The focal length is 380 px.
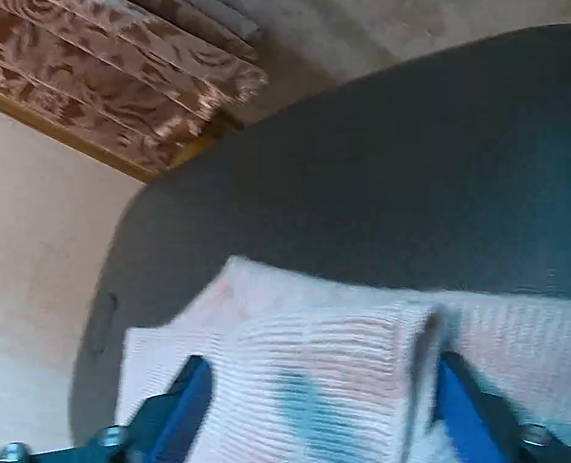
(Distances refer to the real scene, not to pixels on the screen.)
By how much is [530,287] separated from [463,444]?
0.074 metres

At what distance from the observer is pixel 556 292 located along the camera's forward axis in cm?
10.9

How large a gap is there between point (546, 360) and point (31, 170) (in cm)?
199.6

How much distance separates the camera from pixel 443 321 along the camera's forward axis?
124mm

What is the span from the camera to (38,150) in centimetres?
153.5

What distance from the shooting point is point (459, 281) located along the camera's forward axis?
0.471 ft

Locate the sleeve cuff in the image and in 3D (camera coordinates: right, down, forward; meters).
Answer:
[420,356], at (0.047, 0.044, 0.120)

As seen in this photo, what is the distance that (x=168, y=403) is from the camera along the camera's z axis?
0.083 m

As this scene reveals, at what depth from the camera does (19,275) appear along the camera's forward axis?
1.481 m

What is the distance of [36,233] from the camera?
154.6 centimetres

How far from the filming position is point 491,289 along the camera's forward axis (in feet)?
0.428

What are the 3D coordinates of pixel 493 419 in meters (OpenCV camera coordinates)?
(0.046, 0.042, 0.066)

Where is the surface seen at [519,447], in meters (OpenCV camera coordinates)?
(0.047, 0.044, 0.055)

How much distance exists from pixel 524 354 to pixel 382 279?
0.085 metres

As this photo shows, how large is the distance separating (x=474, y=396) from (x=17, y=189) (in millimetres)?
1979
